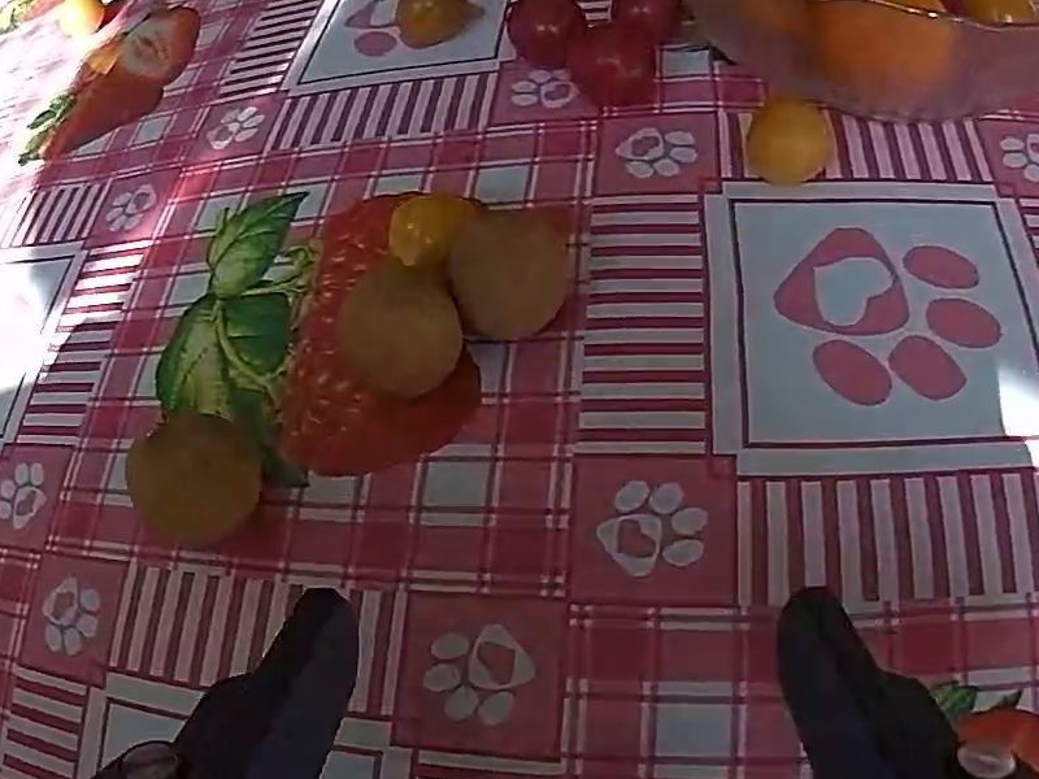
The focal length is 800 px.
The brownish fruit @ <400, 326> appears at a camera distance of 146 millimeters.
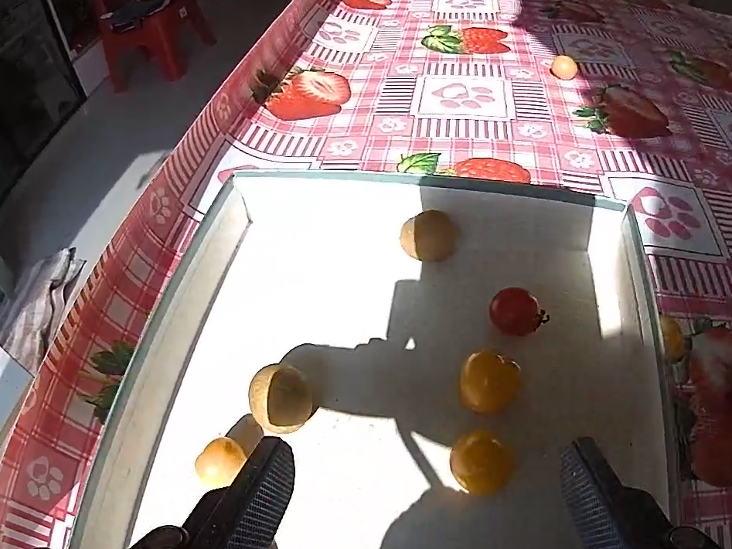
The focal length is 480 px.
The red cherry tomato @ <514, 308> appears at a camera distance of 197 millimeters.
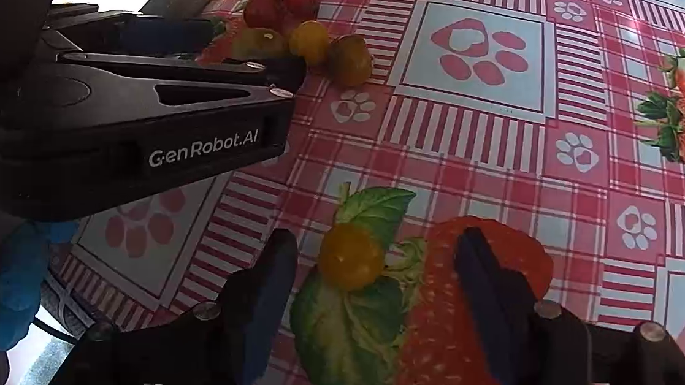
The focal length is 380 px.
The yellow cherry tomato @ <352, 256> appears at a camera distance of 110 millimeters.
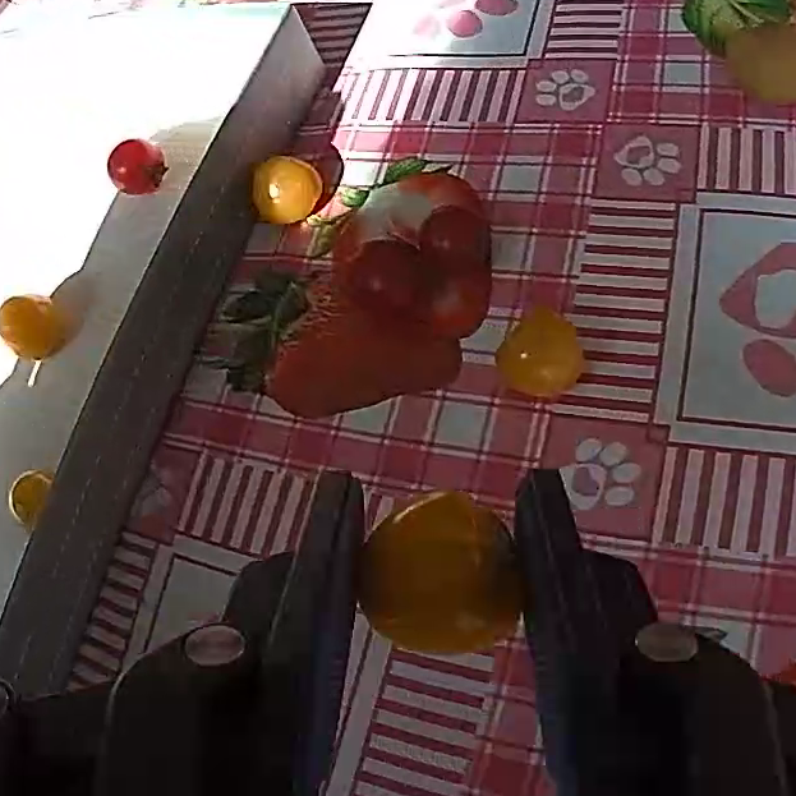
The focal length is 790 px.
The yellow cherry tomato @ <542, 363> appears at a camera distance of 184 millimeters.
